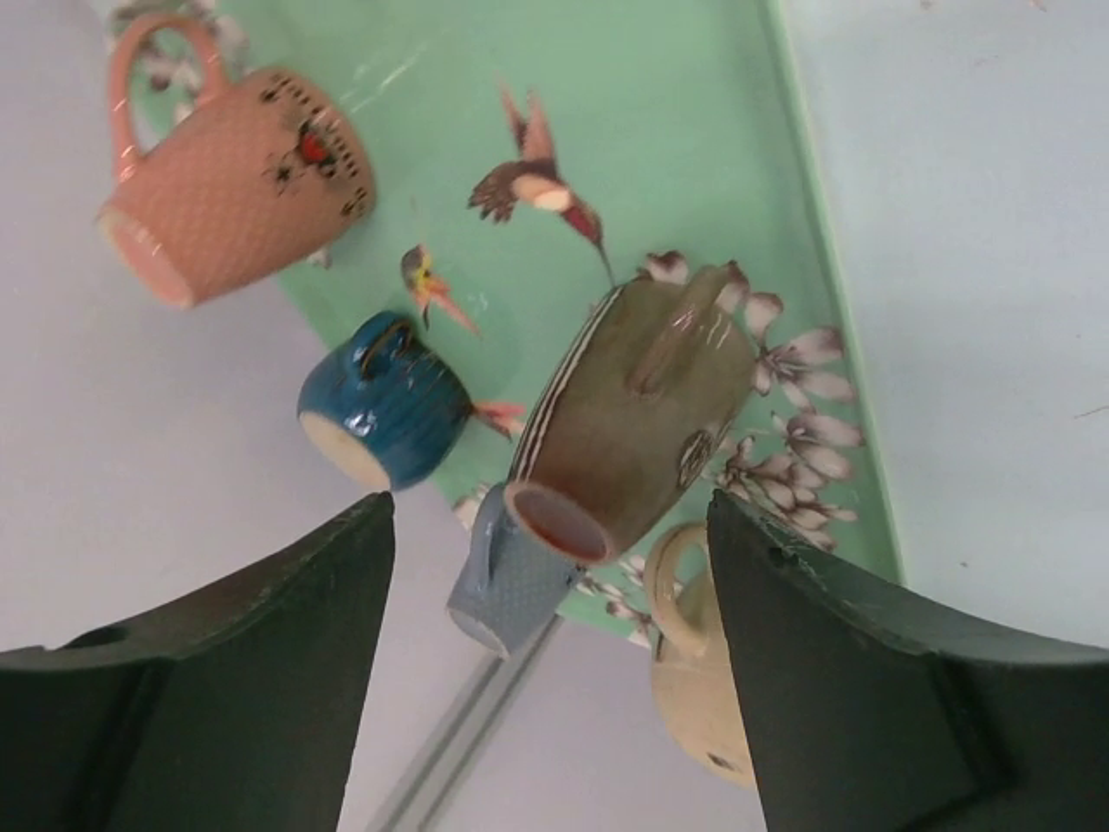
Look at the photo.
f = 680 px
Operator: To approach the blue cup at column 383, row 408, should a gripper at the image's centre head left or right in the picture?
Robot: Left
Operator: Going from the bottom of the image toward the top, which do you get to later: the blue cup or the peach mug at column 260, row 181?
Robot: The peach mug
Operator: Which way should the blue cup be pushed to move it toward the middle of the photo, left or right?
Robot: Right
